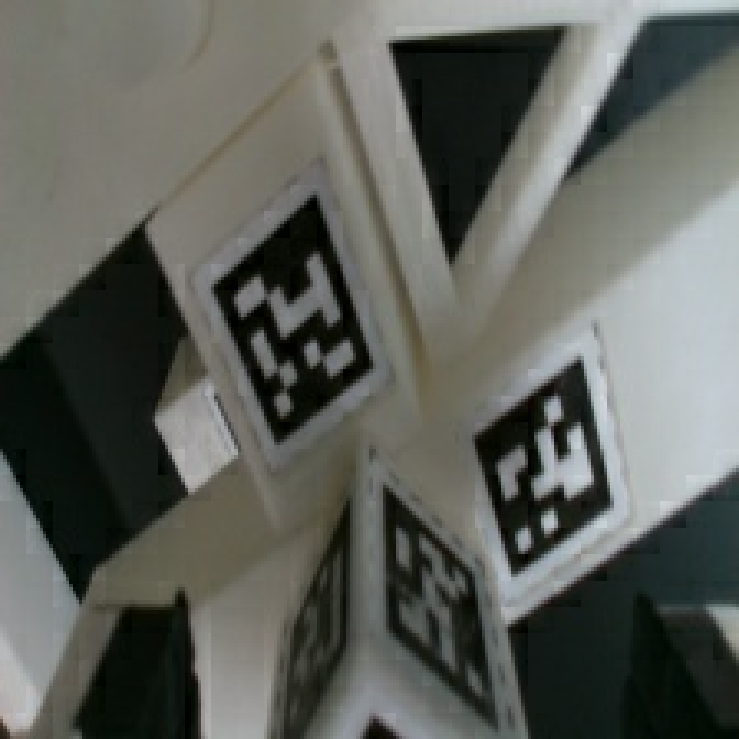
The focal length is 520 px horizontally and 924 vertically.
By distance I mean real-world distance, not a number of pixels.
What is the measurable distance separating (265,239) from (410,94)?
10.5 cm

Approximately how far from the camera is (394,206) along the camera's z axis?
83mm

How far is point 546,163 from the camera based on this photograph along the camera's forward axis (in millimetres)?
83

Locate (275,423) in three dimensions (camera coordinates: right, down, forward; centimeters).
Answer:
(-1.7, 0.6, 8.6)

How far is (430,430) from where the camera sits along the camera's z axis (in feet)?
0.282

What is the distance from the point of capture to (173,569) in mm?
103

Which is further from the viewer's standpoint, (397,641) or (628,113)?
(628,113)

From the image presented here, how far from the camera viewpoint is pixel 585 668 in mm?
234

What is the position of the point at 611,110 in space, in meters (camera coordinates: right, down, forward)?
(0.080, -0.048, 0.177)

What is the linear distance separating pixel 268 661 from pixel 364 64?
0.203 ft

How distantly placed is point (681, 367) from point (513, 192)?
0.031 meters

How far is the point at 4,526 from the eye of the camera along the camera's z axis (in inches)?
8.33

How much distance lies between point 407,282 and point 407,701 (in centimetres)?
3.9

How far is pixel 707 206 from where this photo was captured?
0.259ft

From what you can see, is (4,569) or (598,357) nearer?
(598,357)

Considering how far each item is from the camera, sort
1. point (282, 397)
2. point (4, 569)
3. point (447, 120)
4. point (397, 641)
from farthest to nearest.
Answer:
point (4, 569)
point (447, 120)
point (282, 397)
point (397, 641)

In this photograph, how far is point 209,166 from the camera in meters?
0.077

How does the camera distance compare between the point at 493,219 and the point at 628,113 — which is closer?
the point at 493,219

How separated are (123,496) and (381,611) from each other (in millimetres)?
188

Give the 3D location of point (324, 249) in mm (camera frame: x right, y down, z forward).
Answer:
(-8, -10, 79)

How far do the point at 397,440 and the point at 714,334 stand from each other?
0.051 metres

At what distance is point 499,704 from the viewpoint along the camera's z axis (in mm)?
70

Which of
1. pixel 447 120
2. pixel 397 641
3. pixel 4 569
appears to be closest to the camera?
pixel 397 641
